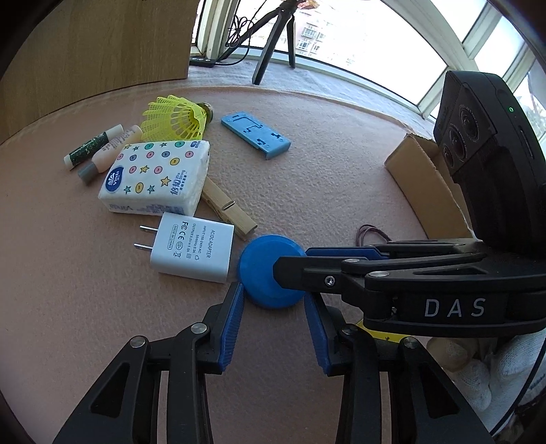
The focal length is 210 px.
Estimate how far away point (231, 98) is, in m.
0.235
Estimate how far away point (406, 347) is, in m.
0.061
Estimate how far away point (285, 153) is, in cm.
20.9
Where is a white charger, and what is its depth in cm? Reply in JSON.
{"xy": [190, 247], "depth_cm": 11.3}
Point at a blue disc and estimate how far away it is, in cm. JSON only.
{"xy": [260, 255], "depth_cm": 13.2}
